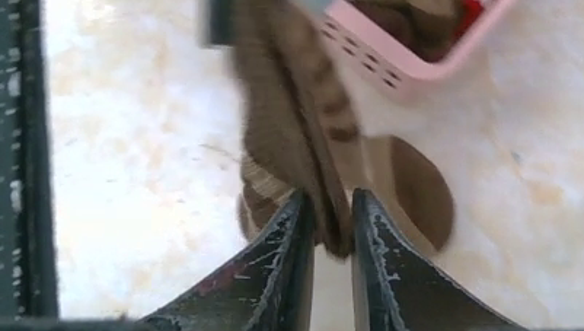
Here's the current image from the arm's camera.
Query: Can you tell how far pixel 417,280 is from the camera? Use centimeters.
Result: It's roughly 9.2 cm from the lens.
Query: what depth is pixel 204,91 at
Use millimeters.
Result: The depth is 371 mm.
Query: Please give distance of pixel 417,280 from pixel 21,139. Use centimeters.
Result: approx 32.0 cm
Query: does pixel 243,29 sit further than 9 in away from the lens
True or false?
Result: False
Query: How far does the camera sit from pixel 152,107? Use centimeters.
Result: It's roughly 36.9 cm from the lens.
